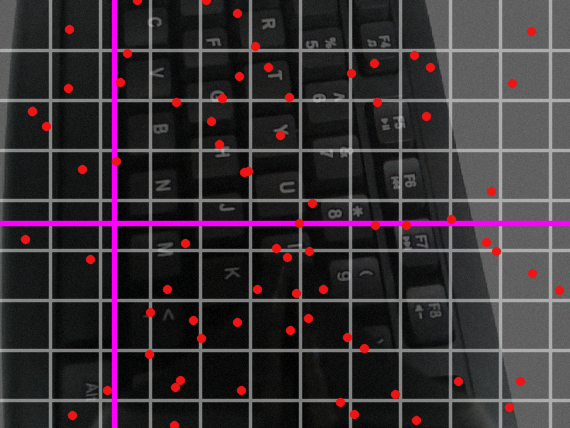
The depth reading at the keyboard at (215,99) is 5 in.
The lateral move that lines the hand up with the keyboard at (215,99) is 1 in left.
